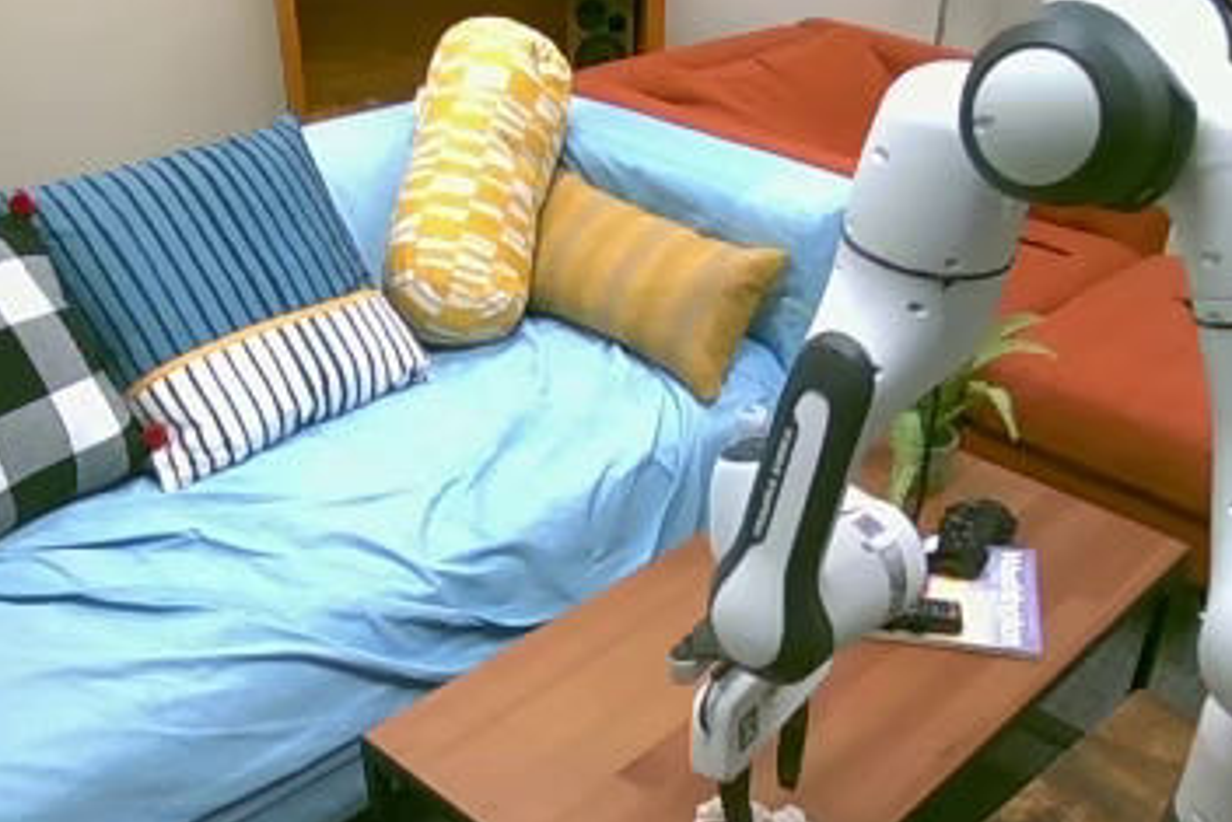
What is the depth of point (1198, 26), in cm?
75.2
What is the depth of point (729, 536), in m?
1.063
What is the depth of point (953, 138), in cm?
81.5
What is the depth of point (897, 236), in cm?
85.0
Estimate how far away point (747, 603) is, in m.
0.959
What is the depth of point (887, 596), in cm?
99.8
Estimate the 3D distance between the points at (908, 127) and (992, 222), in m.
0.076
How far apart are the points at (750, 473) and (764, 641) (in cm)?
14.5
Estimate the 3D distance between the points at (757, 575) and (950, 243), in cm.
25.2
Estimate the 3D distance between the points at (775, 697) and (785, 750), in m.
0.107
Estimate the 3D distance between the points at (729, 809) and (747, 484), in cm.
29.6
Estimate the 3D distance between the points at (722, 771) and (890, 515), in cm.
24.0
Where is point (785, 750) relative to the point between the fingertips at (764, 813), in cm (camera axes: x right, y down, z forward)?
2.0, -5.4, 1.0
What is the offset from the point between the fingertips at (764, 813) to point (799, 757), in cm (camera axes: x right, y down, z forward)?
3.2, -4.8, 1.1
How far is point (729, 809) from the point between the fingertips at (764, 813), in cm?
6.6
